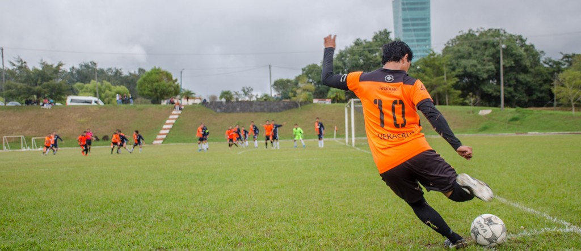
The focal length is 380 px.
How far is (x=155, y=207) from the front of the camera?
6.43 m

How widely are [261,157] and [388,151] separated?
44.2 ft

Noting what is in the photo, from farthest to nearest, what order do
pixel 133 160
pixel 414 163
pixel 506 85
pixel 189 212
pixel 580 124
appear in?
1. pixel 506 85
2. pixel 580 124
3. pixel 133 160
4. pixel 189 212
5. pixel 414 163

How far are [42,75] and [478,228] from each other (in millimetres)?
59694

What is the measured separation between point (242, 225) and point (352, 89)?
241cm

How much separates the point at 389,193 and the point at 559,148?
13.2 meters

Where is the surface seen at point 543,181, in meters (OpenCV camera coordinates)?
(5.33, 1.17, 8.05)

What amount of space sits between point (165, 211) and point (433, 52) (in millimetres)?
59105

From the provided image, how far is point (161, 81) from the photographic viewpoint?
66250 mm

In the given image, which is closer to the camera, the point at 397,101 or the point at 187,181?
the point at 397,101

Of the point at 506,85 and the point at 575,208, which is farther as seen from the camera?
the point at 506,85

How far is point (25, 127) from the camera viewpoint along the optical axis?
42.3 metres

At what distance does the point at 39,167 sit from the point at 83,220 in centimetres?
1076

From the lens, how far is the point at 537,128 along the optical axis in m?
39.9

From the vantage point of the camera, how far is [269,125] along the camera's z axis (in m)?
26.5

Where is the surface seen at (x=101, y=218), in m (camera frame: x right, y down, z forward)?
(-2.83, 1.40, 5.73)

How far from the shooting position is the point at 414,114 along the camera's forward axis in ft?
12.0

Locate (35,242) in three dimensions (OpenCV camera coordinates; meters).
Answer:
(-3.01, 1.38, 4.51)

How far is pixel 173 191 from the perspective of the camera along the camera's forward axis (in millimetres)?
8008

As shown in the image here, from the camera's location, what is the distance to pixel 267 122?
2747 centimetres

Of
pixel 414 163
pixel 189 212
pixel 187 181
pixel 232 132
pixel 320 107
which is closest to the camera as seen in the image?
pixel 414 163

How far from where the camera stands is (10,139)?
40.0m
